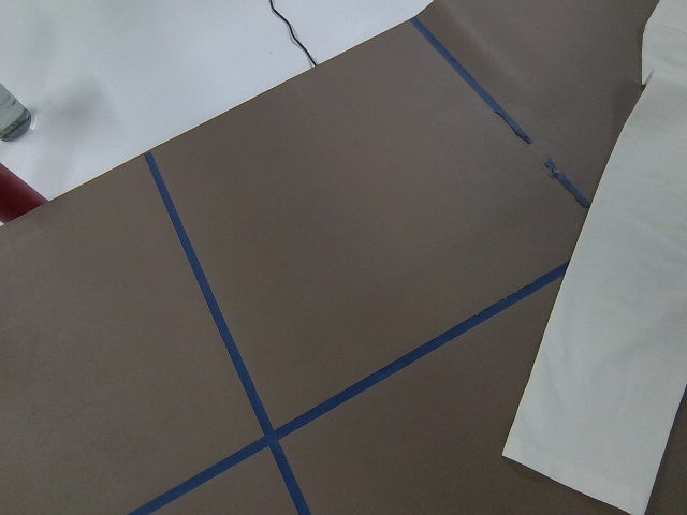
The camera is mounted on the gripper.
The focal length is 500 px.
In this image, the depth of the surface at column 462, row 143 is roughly 23 inches.
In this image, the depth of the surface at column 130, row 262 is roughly 23 inches.
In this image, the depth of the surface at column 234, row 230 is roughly 23 inches.
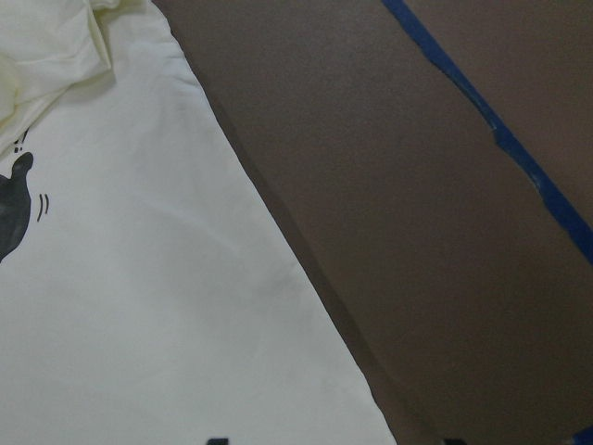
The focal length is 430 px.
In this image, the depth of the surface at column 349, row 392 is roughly 9 inches.
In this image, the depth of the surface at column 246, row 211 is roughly 11 inches.
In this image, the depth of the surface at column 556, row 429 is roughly 8 inches.
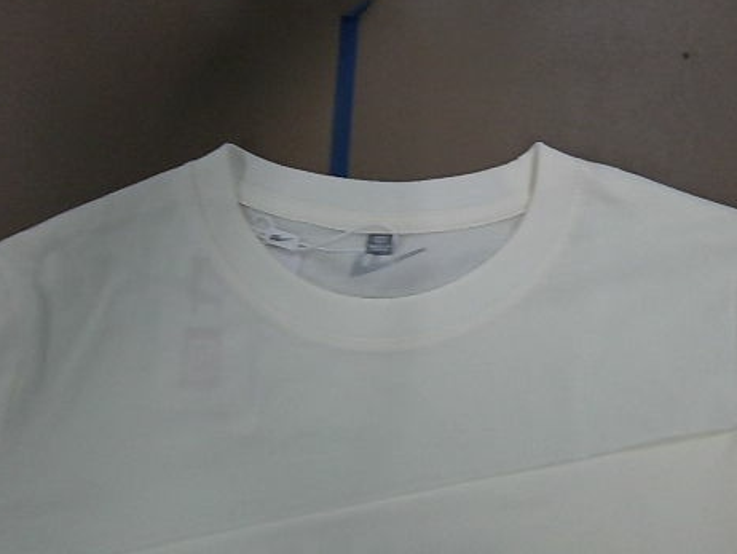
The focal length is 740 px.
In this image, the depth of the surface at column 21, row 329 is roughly 15 inches.
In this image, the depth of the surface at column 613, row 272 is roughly 15 inches.
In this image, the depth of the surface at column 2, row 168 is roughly 16 inches.
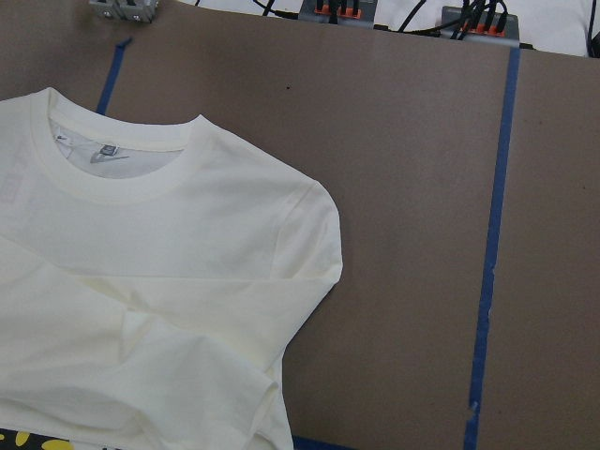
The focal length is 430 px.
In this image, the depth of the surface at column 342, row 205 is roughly 16 inches.
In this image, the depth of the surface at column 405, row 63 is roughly 17 inches.
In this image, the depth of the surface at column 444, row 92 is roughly 17 inches.
